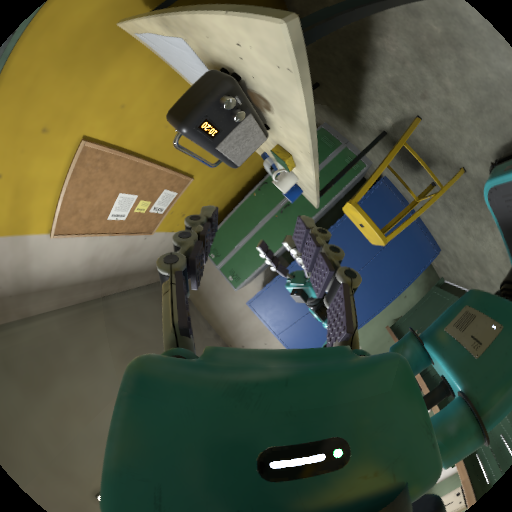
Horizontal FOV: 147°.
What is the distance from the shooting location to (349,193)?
75.92 inches

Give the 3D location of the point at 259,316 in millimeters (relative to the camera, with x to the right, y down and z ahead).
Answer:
(34, 593, 1892)

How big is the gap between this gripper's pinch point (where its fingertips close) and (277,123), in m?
0.362

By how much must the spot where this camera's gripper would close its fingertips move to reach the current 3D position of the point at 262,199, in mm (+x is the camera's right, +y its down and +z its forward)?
(58, -501, 1631)

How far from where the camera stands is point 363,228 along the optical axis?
92.7cm

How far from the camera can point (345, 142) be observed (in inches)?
58.80

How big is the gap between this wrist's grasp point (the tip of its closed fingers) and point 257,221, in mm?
1692

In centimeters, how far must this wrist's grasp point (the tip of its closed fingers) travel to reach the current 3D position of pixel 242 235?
173.7

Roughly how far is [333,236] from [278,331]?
103.5cm

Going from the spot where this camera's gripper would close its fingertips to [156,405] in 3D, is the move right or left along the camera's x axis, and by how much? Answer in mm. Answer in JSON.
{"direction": "left", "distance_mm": 22}

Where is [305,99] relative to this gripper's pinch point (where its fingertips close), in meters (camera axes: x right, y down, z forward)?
(0.065, -0.193, 0.056)

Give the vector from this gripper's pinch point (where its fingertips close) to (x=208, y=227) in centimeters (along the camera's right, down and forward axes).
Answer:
(-3.2, 0.0, -2.6)

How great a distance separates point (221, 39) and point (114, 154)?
88.2cm

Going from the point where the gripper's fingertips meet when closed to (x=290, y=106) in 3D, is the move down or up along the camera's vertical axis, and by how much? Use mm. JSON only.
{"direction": "up", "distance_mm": 216}

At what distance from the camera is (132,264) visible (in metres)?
1.652

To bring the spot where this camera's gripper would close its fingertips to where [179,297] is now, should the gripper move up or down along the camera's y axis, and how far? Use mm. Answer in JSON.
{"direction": "down", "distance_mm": 34}

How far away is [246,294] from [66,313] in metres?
2.012

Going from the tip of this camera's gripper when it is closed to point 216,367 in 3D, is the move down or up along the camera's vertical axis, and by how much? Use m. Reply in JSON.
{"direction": "down", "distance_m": 0.043}

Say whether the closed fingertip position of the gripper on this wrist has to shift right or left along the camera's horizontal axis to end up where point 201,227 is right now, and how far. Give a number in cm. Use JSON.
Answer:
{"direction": "left", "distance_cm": 3.5}

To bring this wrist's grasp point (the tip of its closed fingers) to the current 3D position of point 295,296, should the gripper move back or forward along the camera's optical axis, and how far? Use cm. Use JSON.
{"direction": "forward", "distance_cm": 30.8}
